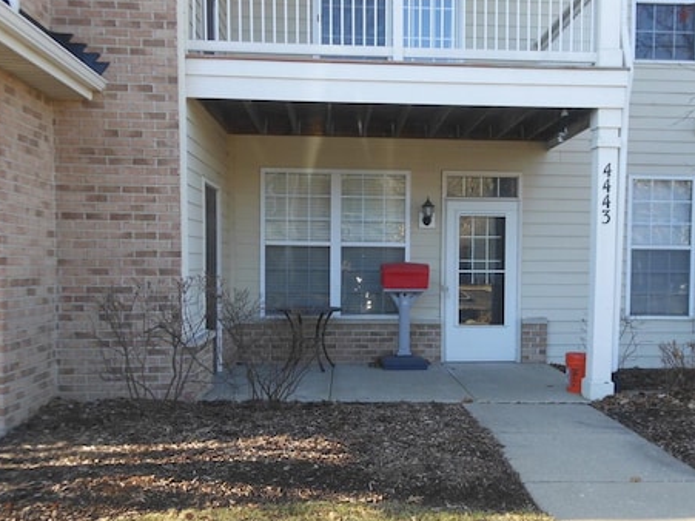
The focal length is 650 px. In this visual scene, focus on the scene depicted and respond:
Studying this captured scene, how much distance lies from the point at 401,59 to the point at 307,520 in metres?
4.39

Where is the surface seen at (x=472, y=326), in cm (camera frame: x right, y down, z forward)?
(167, 87, 859)

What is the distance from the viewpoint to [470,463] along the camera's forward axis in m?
4.60

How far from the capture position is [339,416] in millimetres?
5840

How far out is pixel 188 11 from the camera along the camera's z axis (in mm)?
6479

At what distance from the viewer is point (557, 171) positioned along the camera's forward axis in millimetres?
8530

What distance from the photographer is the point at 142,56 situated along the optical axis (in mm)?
6250

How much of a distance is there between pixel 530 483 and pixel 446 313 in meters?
4.35

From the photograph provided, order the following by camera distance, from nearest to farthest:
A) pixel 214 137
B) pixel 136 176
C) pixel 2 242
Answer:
pixel 2 242 < pixel 136 176 < pixel 214 137

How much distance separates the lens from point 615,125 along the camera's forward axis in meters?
6.36

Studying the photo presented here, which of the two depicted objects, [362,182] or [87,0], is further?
[362,182]

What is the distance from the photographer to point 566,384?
23.7 feet

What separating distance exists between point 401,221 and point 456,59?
2.49 metres

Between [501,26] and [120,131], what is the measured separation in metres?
4.94

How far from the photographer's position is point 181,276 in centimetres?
627

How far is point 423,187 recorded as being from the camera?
8526mm

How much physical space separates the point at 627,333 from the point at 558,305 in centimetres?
103

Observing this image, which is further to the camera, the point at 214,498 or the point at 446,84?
the point at 446,84

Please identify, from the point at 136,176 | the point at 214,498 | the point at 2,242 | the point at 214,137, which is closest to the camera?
the point at 214,498

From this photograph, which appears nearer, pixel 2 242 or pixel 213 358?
pixel 2 242

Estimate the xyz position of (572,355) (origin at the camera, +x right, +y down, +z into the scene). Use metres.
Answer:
(2.39, 1.01, 6.77)

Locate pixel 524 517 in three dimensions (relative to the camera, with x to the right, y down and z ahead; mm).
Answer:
(1021, 1477, 3688)

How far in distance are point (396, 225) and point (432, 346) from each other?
64.9 inches
